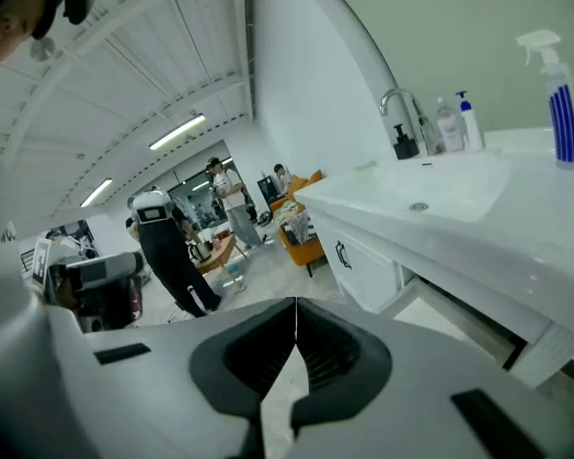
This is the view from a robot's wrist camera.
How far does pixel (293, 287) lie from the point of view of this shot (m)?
1.456
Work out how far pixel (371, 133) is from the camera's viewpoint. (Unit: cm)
73.0
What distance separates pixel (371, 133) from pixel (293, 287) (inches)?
52.3
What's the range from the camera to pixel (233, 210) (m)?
2.603
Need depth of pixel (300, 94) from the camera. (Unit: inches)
47.0
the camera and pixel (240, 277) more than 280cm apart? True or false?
false
